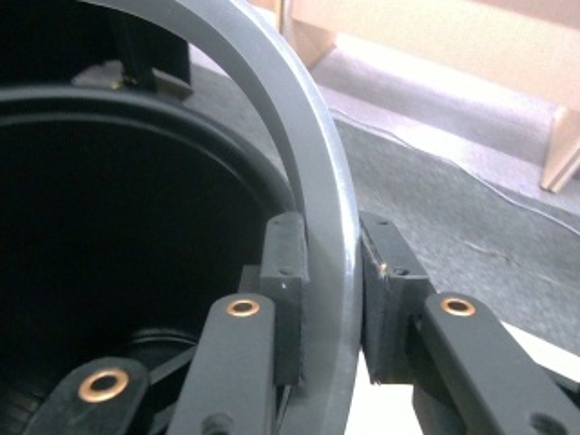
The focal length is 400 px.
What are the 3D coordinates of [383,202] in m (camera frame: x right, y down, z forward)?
(0.333, -0.055, 1.409)

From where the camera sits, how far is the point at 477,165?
1.574 metres

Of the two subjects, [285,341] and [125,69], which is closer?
[285,341]

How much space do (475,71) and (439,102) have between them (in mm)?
481

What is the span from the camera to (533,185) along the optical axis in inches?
60.00

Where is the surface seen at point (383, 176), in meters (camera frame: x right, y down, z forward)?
(0.352, -0.154, 1.491)

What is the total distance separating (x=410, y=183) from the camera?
4.851ft

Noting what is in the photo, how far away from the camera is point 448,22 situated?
1.309 m

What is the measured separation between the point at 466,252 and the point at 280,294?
1355mm

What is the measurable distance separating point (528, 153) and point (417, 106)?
1.667 feet

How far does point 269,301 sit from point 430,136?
68.78 inches

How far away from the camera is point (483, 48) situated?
1.305m

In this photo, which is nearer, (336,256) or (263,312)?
(263,312)

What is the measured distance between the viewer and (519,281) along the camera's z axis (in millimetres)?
1236

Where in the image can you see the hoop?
(319, 164)

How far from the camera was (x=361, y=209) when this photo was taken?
1381mm

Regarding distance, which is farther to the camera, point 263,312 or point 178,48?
point 178,48

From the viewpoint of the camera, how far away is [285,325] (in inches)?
2.96
